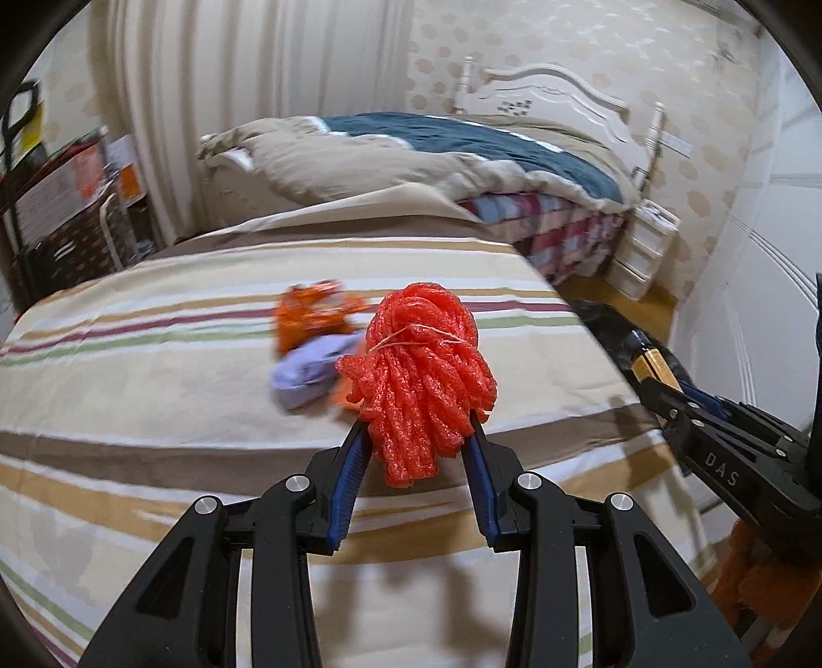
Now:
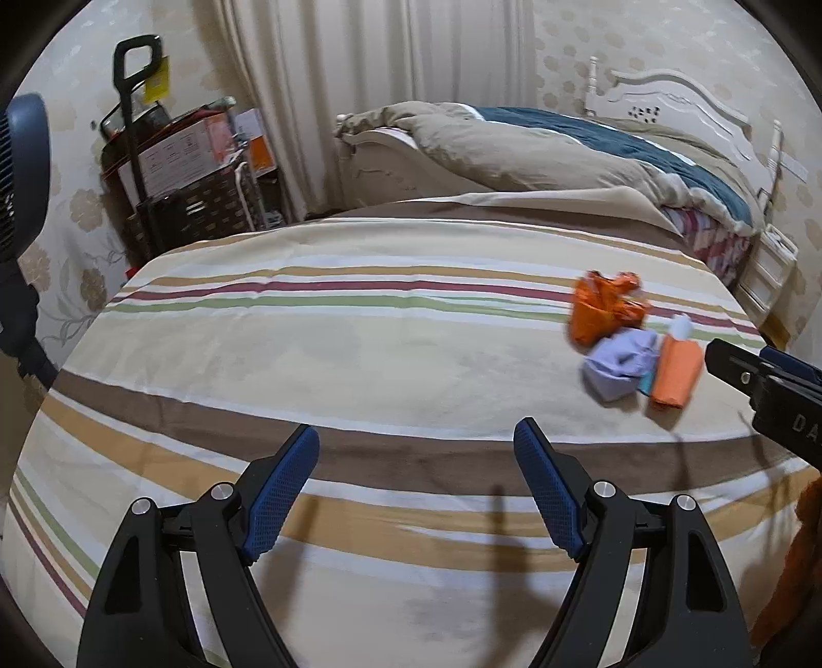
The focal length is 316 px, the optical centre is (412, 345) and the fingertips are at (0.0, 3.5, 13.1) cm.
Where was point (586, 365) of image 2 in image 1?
[269, 378]
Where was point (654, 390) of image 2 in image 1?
[346, 393]
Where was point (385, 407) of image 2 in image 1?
[132, 425]
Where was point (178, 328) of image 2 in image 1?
[37, 376]
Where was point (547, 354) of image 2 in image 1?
[250, 370]
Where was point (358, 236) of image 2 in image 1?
[157, 277]
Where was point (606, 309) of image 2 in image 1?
[299, 320]
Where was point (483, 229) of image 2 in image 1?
[247, 256]
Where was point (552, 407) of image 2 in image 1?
[240, 417]
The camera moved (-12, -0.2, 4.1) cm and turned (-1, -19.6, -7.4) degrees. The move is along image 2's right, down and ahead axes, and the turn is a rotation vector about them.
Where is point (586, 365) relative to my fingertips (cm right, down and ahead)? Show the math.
In image 1: (269, 378)
Lens distortion: too large to triangulate
Depth ~ 15.8 cm
Right of the camera ~ 9.8 cm
Down from the camera ~ 1.1 cm
Offset = (right, down, depth) - fingertips = (9.8, 1.1, 15.8) - (0.0, 3.5, 13.1) = (9.8, -2.4, 2.7) cm
Between the fingers? no
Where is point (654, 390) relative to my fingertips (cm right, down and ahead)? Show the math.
In image 1: (346, 393)
Lens distortion: too large to triangulate
Depth ~ 13.6 cm
Right of the camera ~ 13.4 cm
Down from the camera ~ 2.5 cm
Offset = (right, down, depth) - fingertips = (13.4, 2.5, 13.6) - (0.0, 3.5, 13.1) = (13.4, -1.0, 0.5) cm
Between the fingers? no
